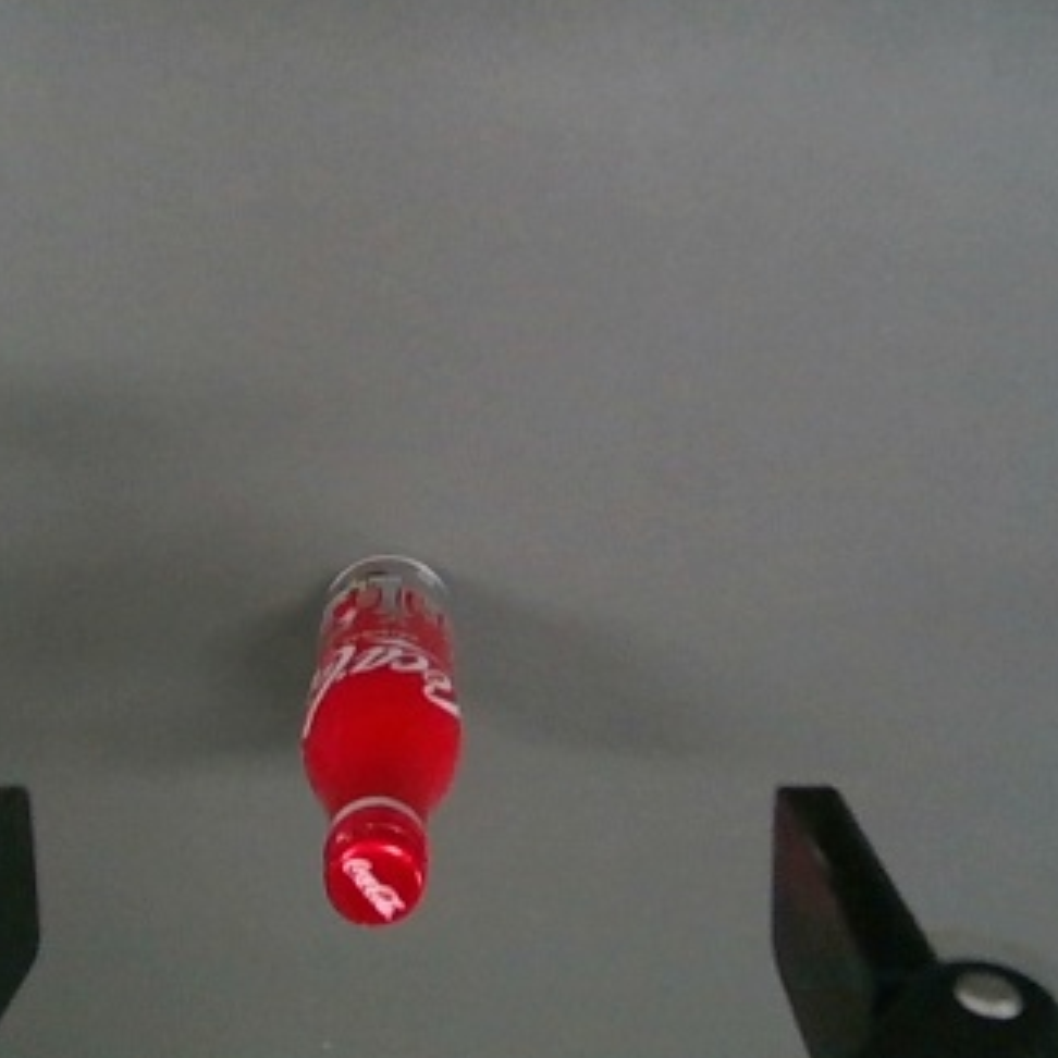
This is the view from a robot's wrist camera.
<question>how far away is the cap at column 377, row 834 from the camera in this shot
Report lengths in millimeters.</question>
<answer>339 mm</answer>
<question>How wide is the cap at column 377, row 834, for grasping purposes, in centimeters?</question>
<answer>2.6 cm</answer>
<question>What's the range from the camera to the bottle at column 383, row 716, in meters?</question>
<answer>0.386 m</answer>
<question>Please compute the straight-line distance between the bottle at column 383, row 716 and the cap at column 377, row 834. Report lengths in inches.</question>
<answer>2.0 in</answer>
